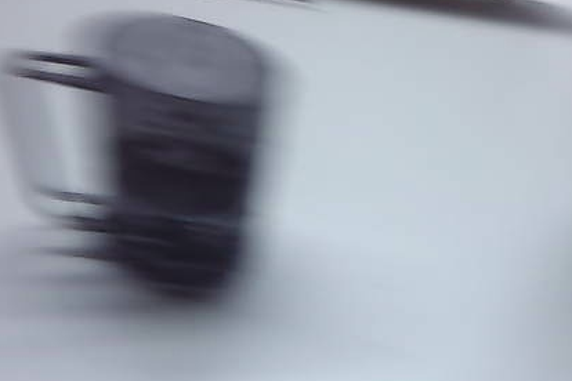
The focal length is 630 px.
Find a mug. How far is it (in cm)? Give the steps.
Location: (181, 80)
Endpoints: (109, 256), (144, 17)
Span in the image = sqrt((144 - 109)**2 + (256 - 17)**2) = 242 px
Physical span ~ 10.7 cm
Depth = focal length * physical span / span in the image = 630 * 10.7 / 242 = 27.9 cm
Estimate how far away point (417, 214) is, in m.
0.383
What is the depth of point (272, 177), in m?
0.373
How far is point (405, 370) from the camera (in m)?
0.282
